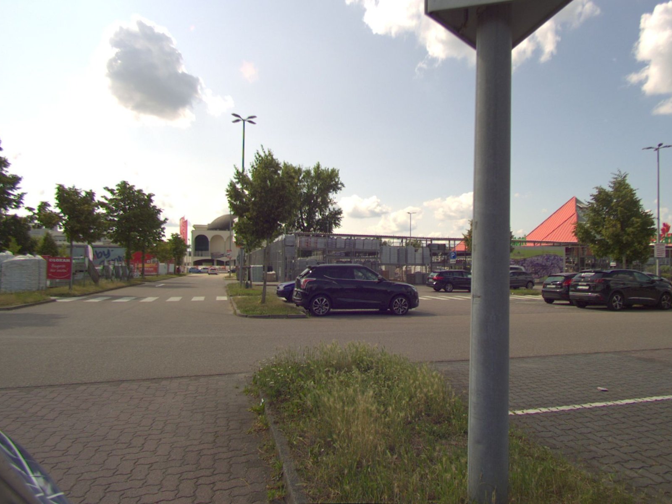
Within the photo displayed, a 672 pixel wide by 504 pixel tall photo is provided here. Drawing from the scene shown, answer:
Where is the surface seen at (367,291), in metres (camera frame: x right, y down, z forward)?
(0.98, 1.20, 13.05)

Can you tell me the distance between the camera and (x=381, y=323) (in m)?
11.5

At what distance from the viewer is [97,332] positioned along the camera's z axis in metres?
9.38

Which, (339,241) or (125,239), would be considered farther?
(339,241)

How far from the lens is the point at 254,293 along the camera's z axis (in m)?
22.0

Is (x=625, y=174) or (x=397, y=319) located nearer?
(x=397, y=319)

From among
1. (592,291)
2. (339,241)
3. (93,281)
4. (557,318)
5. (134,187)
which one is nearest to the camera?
(557,318)

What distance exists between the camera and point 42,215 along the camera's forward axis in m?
20.0

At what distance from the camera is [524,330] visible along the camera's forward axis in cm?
1006

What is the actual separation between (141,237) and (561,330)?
37.8m

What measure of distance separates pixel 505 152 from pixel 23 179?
53.8ft

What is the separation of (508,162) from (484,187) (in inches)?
7.7

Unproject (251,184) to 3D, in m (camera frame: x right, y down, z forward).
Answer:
(-2.84, -2.22, 14.35)

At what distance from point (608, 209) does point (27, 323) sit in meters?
23.6

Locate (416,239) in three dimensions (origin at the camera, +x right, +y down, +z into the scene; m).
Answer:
(8.26, -1.25, 42.55)

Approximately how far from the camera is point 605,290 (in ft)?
50.8

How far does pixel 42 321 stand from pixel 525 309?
1622 cm

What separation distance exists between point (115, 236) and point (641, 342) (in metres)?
35.5

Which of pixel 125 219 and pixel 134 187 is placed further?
pixel 134 187

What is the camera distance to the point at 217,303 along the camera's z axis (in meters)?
17.4

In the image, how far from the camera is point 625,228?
1929 centimetres

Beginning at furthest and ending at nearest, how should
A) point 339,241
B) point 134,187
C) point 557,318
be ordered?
1. point 339,241
2. point 134,187
3. point 557,318

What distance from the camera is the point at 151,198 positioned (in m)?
34.5
